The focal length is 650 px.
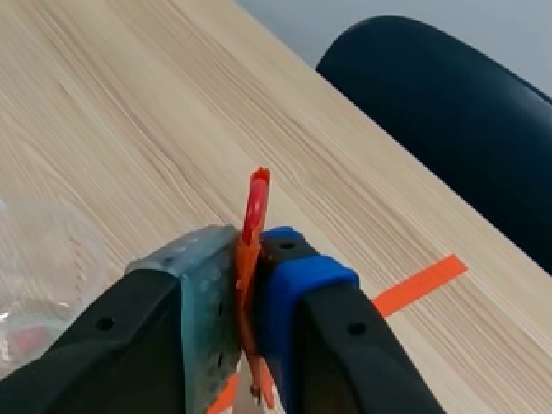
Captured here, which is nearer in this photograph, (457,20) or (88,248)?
(88,248)

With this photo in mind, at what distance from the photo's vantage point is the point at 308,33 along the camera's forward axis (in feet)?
3.26

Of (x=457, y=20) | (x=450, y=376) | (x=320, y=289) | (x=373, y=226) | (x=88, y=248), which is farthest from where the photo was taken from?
(x=457, y=20)

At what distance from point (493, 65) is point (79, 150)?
0.40m

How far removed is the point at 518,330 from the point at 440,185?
165 millimetres

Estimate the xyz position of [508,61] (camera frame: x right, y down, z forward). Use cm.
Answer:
(37.2, -23.2, 102.3)

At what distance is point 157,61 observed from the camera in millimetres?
672

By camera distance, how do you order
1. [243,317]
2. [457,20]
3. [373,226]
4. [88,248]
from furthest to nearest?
[457,20] → [373,226] → [88,248] → [243,317]

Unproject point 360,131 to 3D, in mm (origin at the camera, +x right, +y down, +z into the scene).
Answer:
(84, -75, 643)

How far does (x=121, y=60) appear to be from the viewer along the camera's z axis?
0.66 metres

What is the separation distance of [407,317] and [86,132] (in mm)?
318

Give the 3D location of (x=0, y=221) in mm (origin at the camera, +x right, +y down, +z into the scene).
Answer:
(-162, 9, 388)

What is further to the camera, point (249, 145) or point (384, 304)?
point (249, 145)

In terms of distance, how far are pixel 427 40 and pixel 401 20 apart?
0.123 ft

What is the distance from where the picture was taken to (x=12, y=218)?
0.39 meters

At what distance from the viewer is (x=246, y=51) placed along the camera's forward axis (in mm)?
713

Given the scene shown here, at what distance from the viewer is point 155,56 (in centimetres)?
67.6

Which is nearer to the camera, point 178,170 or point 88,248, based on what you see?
point 88,248

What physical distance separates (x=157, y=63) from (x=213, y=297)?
59.0cm

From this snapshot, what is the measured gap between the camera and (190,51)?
694 millimetres

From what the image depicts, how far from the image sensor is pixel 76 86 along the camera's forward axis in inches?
24.41

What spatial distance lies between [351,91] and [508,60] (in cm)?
44.9

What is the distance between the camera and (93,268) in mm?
385
